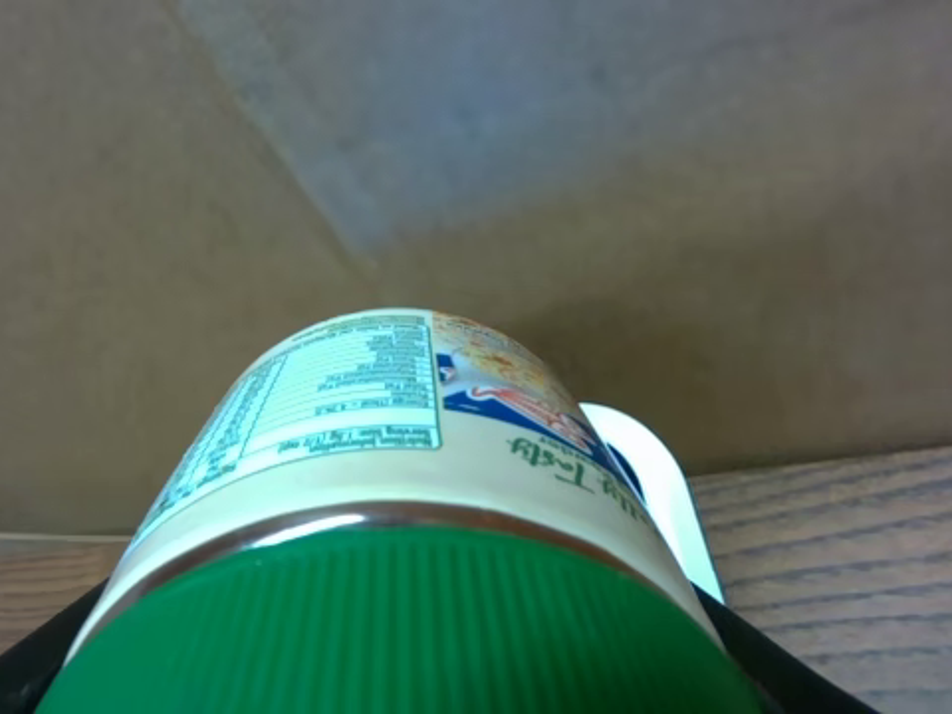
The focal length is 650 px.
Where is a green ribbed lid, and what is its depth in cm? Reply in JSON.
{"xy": [445, 621], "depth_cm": 4.8}
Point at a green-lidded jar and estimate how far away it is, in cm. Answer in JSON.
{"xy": [397, 558], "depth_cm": 5.2}
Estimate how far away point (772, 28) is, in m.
0.12
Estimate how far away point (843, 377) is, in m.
0.17
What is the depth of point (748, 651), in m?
0.07
